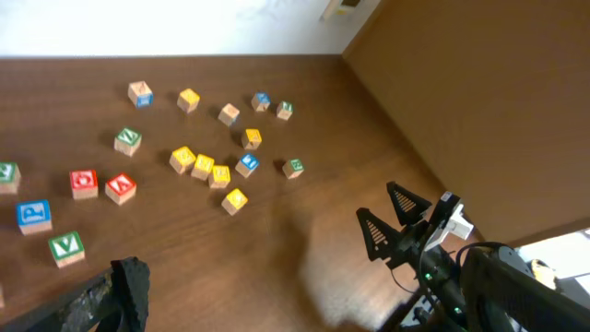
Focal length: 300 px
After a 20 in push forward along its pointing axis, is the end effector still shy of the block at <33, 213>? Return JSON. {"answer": false}
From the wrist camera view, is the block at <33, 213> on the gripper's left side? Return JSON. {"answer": true}
